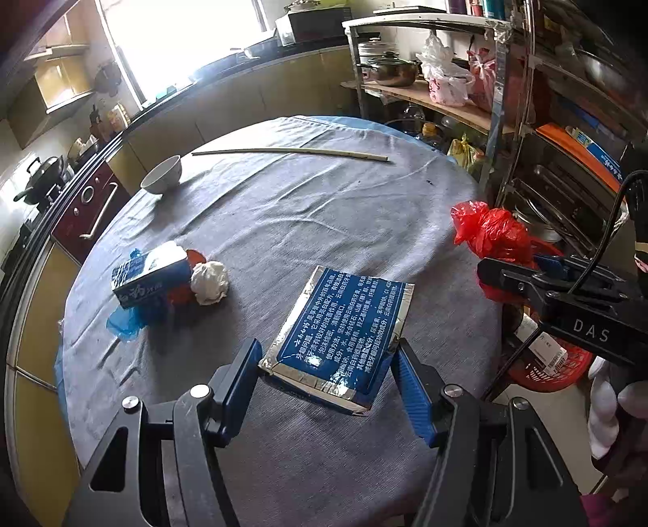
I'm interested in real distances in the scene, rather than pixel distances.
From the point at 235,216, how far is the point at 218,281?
0.133m

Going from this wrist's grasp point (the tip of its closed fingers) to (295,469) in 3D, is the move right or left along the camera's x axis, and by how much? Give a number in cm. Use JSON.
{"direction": "left", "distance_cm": 2.3}

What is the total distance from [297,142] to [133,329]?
1.456 feet

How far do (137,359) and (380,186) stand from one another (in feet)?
1.341

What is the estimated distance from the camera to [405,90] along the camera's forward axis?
0.646m

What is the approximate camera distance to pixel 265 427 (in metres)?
0.185

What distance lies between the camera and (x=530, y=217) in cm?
50.2

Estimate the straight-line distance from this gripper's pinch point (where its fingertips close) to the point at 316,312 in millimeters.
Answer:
25

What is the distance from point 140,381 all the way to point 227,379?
259mm

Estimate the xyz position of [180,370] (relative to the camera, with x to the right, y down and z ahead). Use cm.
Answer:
(-15.9, 10.1, 23.0)

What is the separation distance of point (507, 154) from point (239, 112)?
4.493 ft

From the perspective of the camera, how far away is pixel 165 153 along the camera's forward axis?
1.143 meters

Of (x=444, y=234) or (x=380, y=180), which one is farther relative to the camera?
(x=380, y=180)

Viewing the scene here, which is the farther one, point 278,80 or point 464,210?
point 278,80

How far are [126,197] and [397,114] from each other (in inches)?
54.87

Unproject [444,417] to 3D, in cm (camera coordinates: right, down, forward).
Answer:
(3.8, 4.4, 6.4)

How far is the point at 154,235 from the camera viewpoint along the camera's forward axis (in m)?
0.386

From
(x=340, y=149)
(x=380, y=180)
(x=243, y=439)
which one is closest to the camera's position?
(x=243, y=439)

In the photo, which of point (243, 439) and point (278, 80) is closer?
point (243, 439)

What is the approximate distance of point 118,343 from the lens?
0.265 m

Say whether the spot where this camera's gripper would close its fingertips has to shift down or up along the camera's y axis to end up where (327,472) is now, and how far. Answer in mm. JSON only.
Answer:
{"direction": "down", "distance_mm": 120}

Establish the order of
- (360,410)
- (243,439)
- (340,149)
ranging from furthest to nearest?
(340,149)
(243,439)
(360,410)

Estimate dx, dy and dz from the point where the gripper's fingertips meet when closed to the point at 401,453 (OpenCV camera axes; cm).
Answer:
(6.2, 10.2, 2.3)

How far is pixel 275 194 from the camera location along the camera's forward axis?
0.361 meters

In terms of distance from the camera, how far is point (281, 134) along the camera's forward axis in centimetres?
50.0

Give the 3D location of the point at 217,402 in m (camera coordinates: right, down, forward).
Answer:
(-0.035, 0.041, 0.069)

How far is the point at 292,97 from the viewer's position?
120.0 cm
